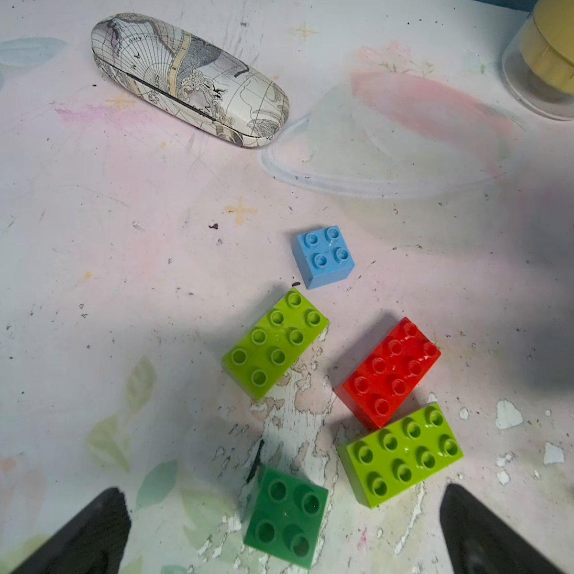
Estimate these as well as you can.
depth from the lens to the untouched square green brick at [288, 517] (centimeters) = 14
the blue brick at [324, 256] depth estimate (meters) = 0.21
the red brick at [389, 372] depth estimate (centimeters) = 20
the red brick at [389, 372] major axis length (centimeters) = 7
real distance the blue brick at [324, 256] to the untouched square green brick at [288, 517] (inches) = 6
